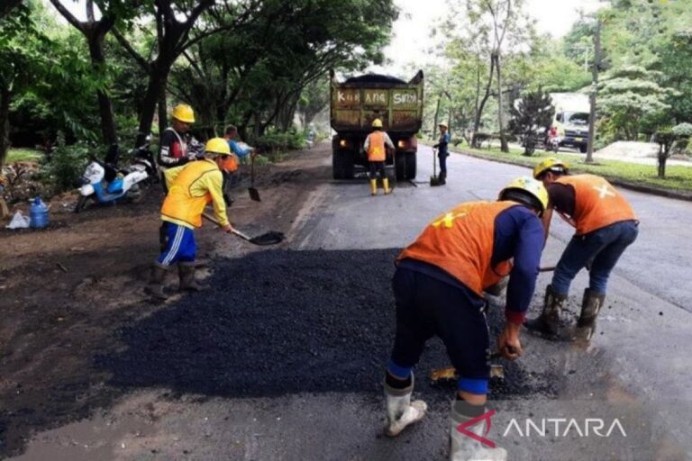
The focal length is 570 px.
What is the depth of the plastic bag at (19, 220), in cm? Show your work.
Endpoints: (5, 225), (29, 225)
Actual size ≈ 33.9 cm
Apparent size = 29 − 5 = 24 px
Distance from the camera = focal length × actual size ÷ apparent size = 570 × 33.9 ÷ 24 = 805.1 cm
